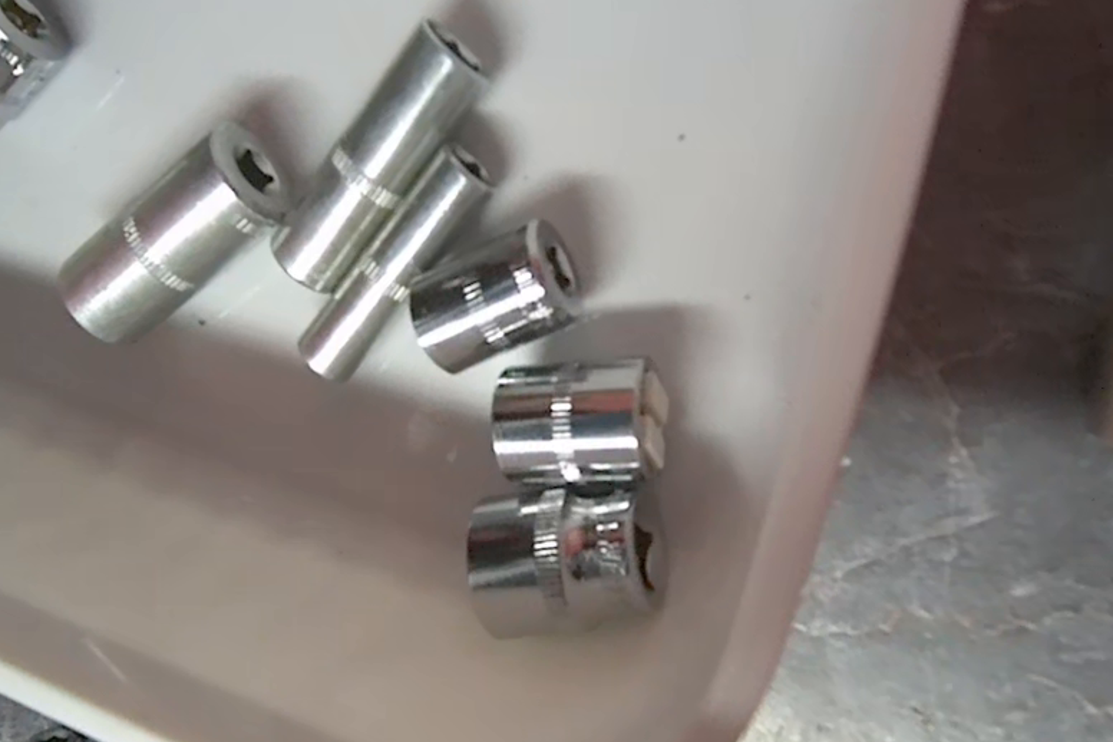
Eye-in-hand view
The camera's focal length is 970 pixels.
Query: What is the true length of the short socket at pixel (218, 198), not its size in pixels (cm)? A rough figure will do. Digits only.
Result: 5
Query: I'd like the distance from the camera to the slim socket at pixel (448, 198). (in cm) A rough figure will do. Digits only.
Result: 17
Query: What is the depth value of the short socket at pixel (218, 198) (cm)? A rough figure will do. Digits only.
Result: 18
